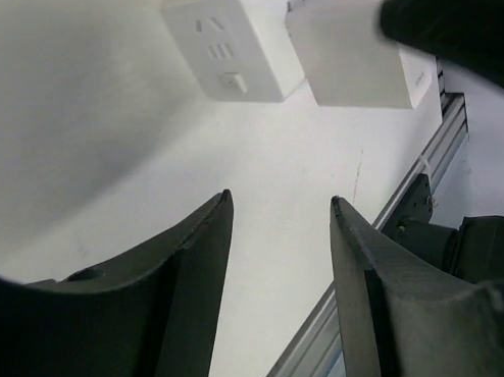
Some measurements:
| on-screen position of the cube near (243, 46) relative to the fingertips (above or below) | above |
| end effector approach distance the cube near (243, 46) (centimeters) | 8.0 |
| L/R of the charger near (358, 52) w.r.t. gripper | right |
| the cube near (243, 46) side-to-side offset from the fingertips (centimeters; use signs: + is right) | -2.0 |
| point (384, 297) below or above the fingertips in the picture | below |
